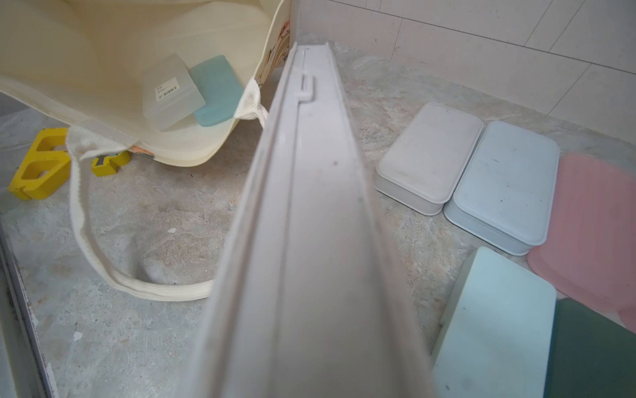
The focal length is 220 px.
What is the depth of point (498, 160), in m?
0.284
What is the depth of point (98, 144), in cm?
16.3
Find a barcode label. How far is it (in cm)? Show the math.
Position in the image: (169, 87)
Endpoints: (155, 95), (177, 82)
Apparent size = sqrt((177 - 155)^2 + (95 - 82)^2) = 26 px
True size: about 3.0 cm
Distance = focal length * true size / apparent size = 220 * 3.0 / 26 = 25.4 cm
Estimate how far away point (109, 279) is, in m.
0.192
